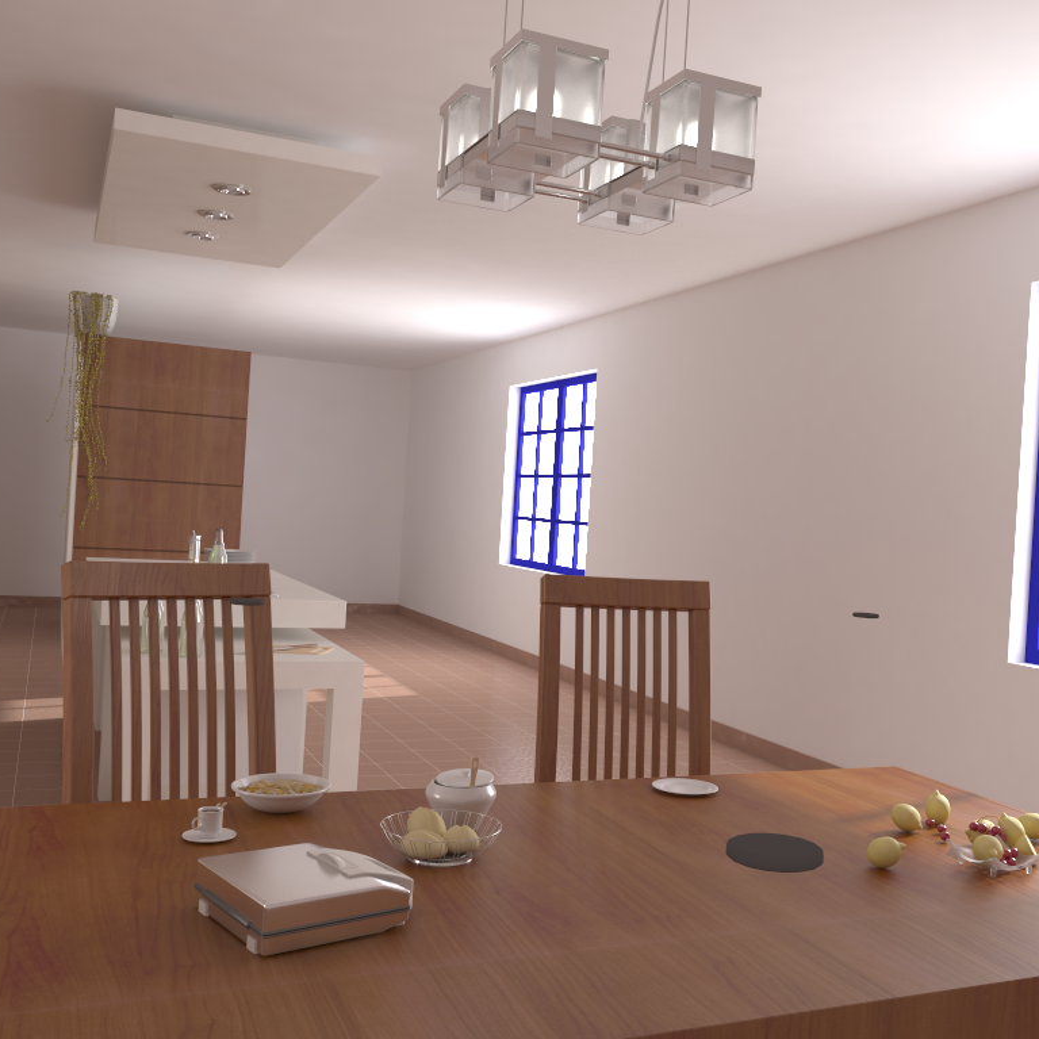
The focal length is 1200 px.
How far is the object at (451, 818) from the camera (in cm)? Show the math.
Endpoints: (381, 828), (502, 828)
Physical span ≈ 15.2 cm
Span in the image = 502 − 381 = 121 px
Depth = focal length × physical span ÷ span in the image = 1200 × 15.2 ÷ 121 = 150.7 cm
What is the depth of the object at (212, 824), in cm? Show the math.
Endpoints: (182, 834), (236, 834)
Physical span ≈ 6.9 cm
Span in the image = 236 − 182 = 54 px
Depth = focal length × physical span ÷ span in the image = 1200 × 6.9 ÷ 54 = 153.3 cm
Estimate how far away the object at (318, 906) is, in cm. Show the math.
Endpoints: (198, 911), (413, 881)
Physical span ≈ 23.0 cm
Span in the image = √((413 − 198)² + (911 − 881)²) = 217 px
Depth = focal length × physical span ÷ span in the image = 1200 × 23.0 ÷ 217 = 127.2 cm
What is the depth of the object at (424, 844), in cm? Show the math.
Endpoints: (401, 844), (447, 844)
Physical span ≈ 5.6 cm
Span in the image = 447 − 401 = 46 px
Depth = focal length × physical span ÷ span in the image = 1200 × 5.6 ÷ 46 = 146.1 cm
